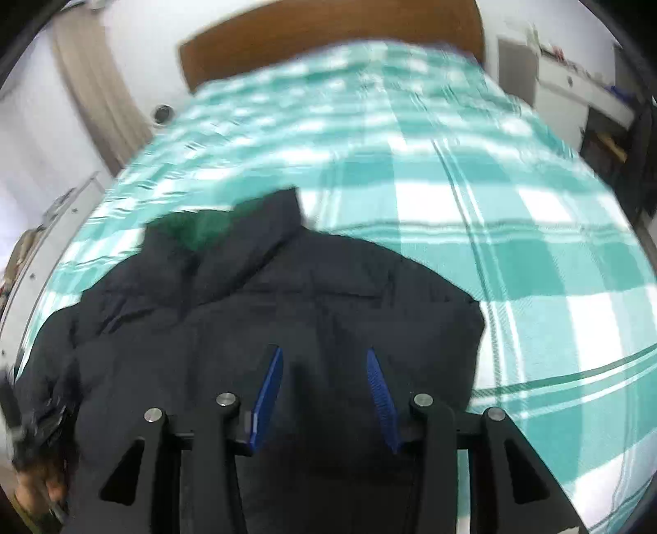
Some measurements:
Q1. I'm trying to tell which is farther from the camera, the surface at 350,421 or the surface at 122,279.
A1. surface at 122,279

Q2. is the camera less than 1.5 metres away from the surface at 188,123
Answer yes or no.
A2. Yes

Q3. which one closer to camera, the surface at 191,223 or the surface at 396,171?
A3. surface at 191,223

Q4. The surface at 191,223 is how far from the surface at 326,308 in meters?
A4. 0.216

